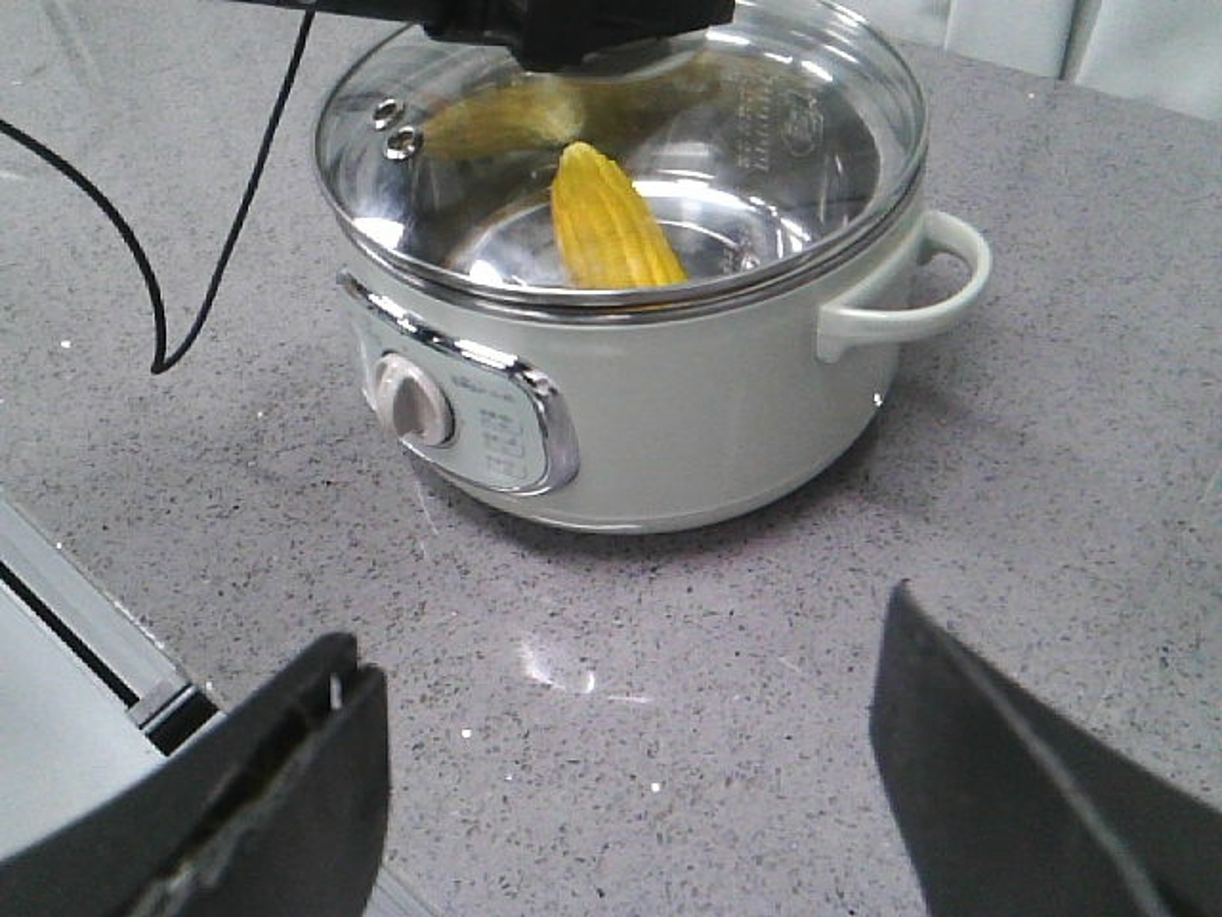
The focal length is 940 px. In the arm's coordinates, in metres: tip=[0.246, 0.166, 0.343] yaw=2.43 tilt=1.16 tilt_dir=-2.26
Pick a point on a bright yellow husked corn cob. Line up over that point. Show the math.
Bright yellow husked corn cob: pixel (613, 243)
Going straight down, the gripper lands: below the image
Gap right in the image ≈ -0.007 m
Gap up in the image ≈ 0.288 m
Image right, in the arm's axes = (cos(yaw), sin(yaw)) = (cos(2.43), sin(2.43)) = (-0.757, 0.653)
Image up, in the arm's axes = (-sin(yaw), cos(yaw)) = (-0.653, -0.757)
Move = gap right × image right + gap up × image up = -0.007 × (-0.757, 0.653) + 0.288 × (-0.653, -0.757) = (-0.183, -0.223) m
Target = tip + move = (0.246, 0.166) + (-0.183, -0.223) = (0.063, -0.057) m
Length of the move = √((-0.183)² + (-0.223)²) = 0.288 m
Lined up before moving (within 0.02 m)? 0.288 ≥ 0.02, so no
